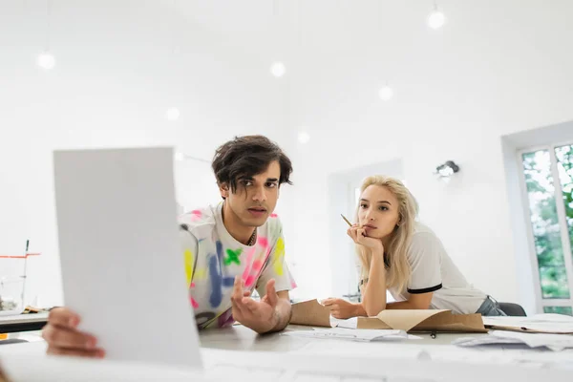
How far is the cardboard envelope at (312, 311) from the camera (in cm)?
107.7
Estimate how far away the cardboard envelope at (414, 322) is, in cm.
89.2
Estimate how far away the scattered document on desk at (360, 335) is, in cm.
81.7
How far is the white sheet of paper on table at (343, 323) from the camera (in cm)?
117.4
